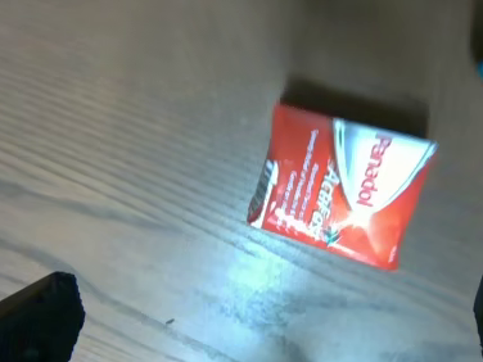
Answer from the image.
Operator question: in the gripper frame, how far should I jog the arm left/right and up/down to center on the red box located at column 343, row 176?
39mm right / 36mm down
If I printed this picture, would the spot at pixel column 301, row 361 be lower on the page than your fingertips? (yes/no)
yes
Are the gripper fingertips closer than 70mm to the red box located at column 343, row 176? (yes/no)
no
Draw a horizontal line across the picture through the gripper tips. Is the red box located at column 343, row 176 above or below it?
above
